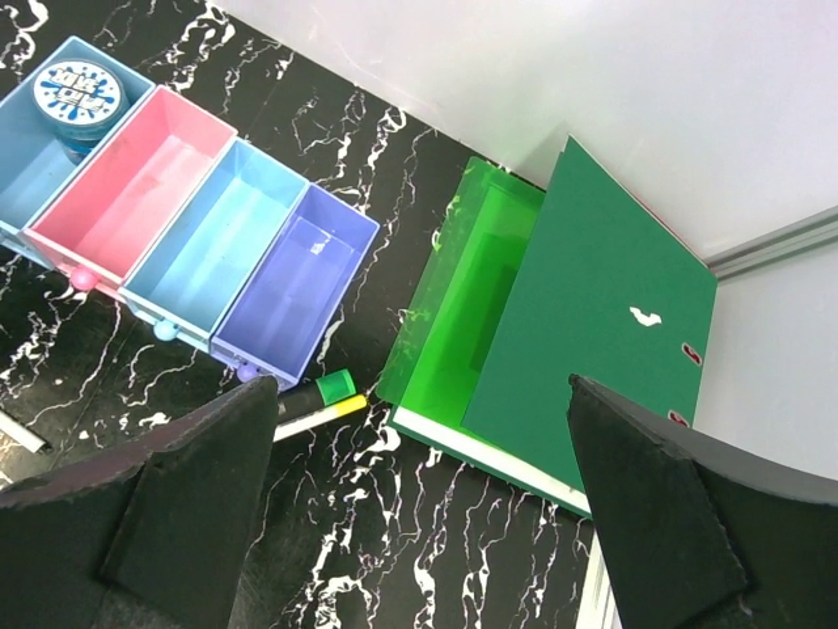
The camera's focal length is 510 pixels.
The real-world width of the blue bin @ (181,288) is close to 9 cm.
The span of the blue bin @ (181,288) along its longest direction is 18 cm.
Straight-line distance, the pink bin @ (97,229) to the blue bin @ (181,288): 9 cm.
